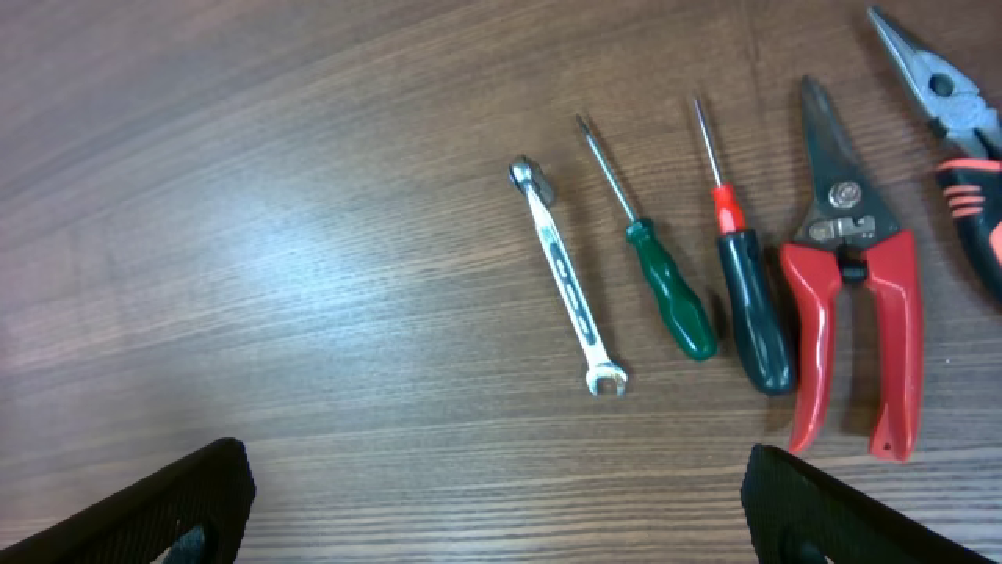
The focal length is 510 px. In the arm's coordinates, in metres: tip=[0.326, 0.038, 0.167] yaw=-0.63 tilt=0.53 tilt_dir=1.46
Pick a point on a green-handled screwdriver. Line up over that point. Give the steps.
Green-handled screwdriver: at (680, 306)
Spot straight below the gripper: (591, 357)
Offset right in the picture ≈ 0.042 m
Offset up in the picture ≈ 0.027 m
Picture right, in the arm's axes = (cos(yaw), sin(yaw)) = (cos(-0.63), sin(-0.63)) = (0.808, -0.589)
Picture up, in the arm's axes = (-sin(yaw), cos(yaw)) = (0.589, 0.808)
Move = offset right × picture right + offset up × picture up = 0.042 × (0.808, -0.589) + 0.027 × (0.589, 0.808) = (0.050, -0.003) m
New position = tip + move = (0.326, 0.038) + (0.050, -0.003) = (0.376, 0.035) m
Distance to move = √(0.050² + (-0.003)²) = 0.050 m
Lined up already (within 0.02 m)? 0.050 ≥ 0.02, so no
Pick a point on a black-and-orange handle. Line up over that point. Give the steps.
Black-and-orange handle: at (968, 177)
Spot straight below the gripper: (591, 357)
Offset right in the picture ≈ 0.153 m
Offset up in the picture ≈ 0.082 m
Picture right, in the arm's axes = (cos(yaw), sin(yaw)) = (cos(-0.63), sin(-0.63)) = (0.808, -0.589)
Picture up, in the arm's axes = (-sin(yaw), cos(yaw)) = (0.589, 0.808)
Move = offset right × picture right + offset up × picture up = 0.153 × (0.808, -0.589) + 0.082 × (0.589, 0.808) = (0.172, -0.024) m
New position = tip + move = (0.326, 0.038) + (0.172, -0.024) = (0.498, 0.014) m
Distance to move = √(0.172² + (-0.024)²) = 0.174 m
Lined up already (within 0.02 m)? 0.174 ≥ 0.02, so no
